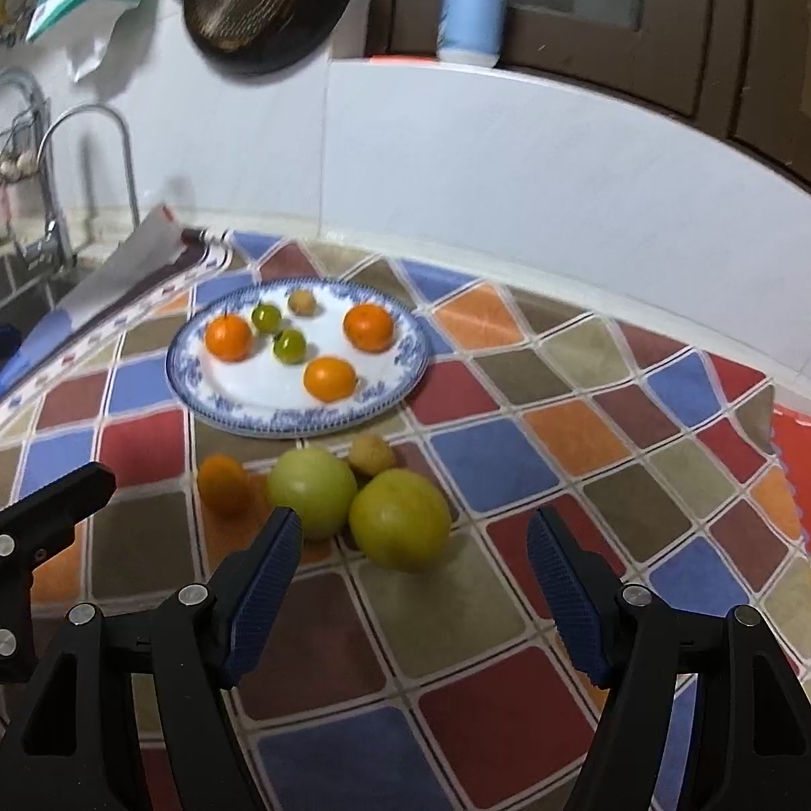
The large yellow-green fruit at (399, 518) is roughly 48 millimeters across.
The camera is separated from the plate by 289 millimeters.
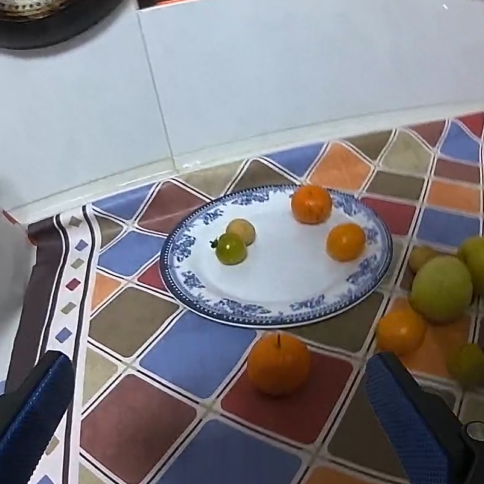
The smaller orange fruit at (312, 204) is roughly 43 millimeters across.
The camera is separated from the smaller orange fruit at (312, 204) by 360 millimeters.
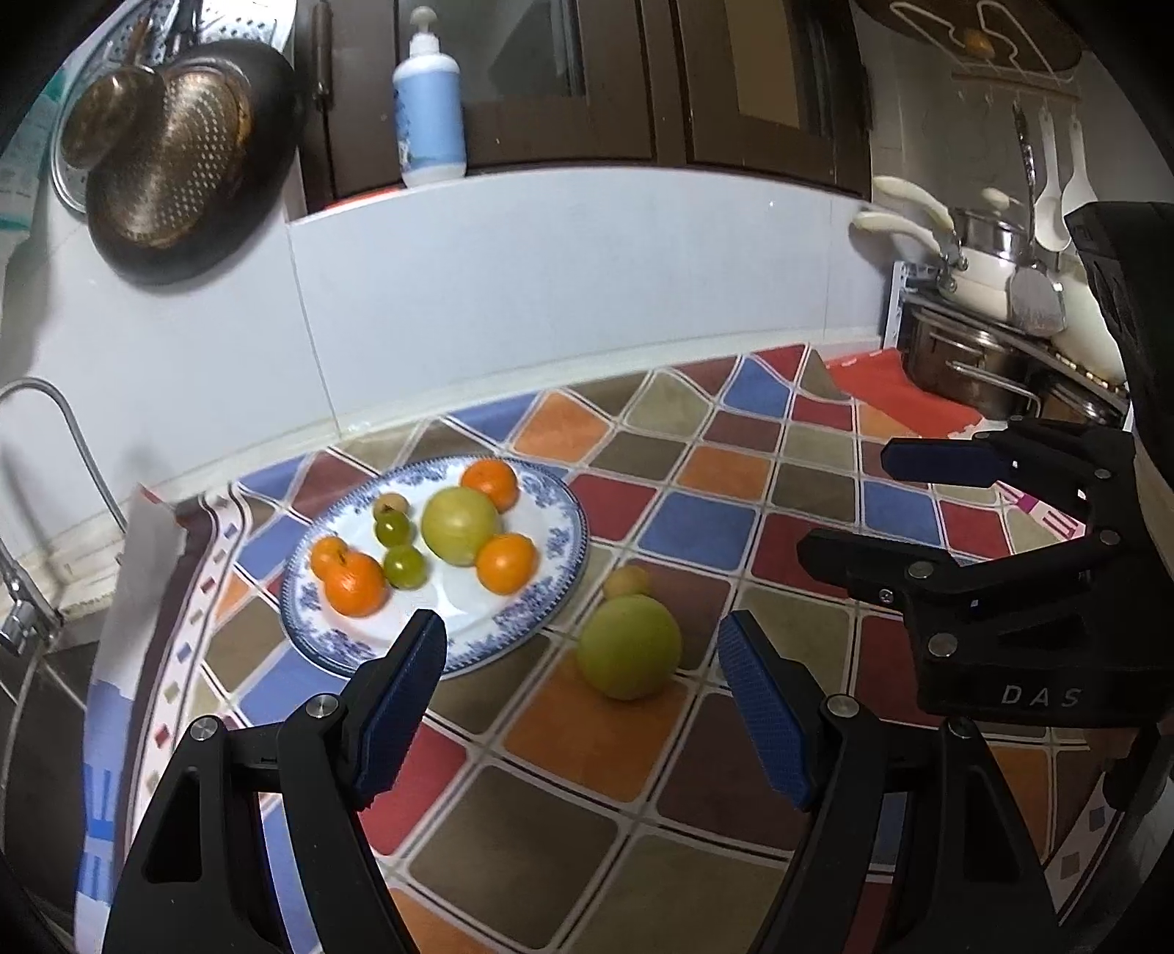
The large green round fruit at (458, 521) is roughly 44 millimeters across.
The camera is separated from the large green round fruit at (458, 521) by 263 millimeters.
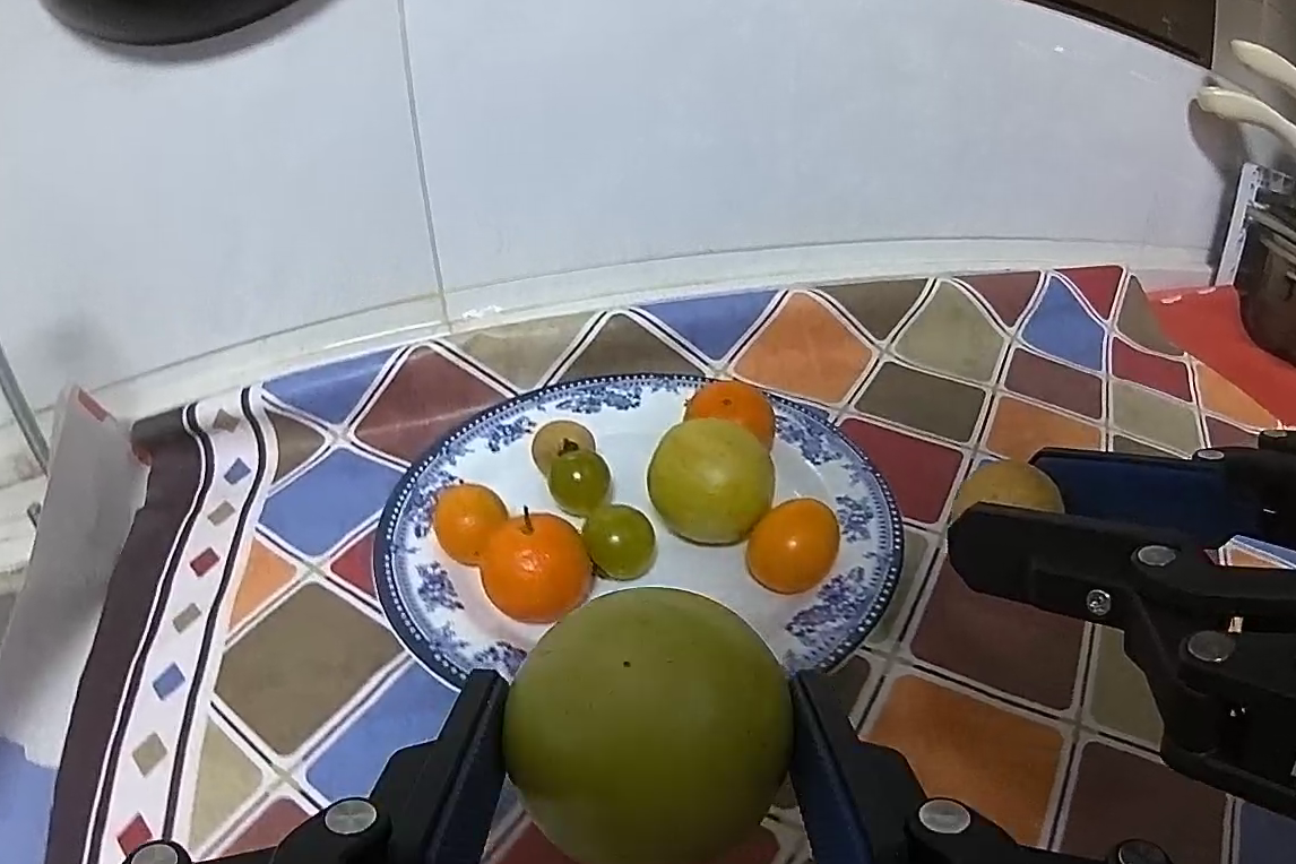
The camera is separated from the large green round fruit at (650, 711) by 96 millimeters.
